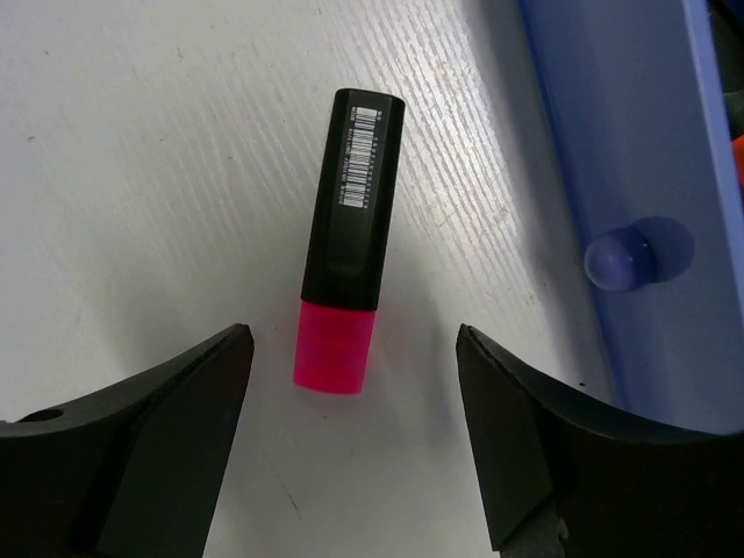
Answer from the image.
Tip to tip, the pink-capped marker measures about 10 centimetres.
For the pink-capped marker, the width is 3 centimetres.
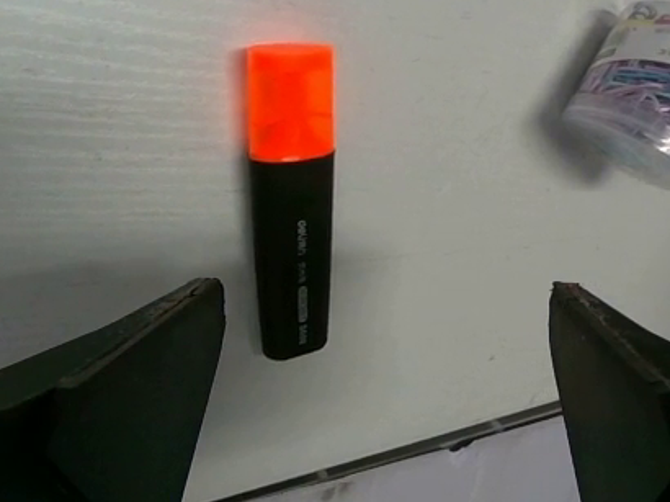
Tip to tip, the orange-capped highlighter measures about 10 centimetres.
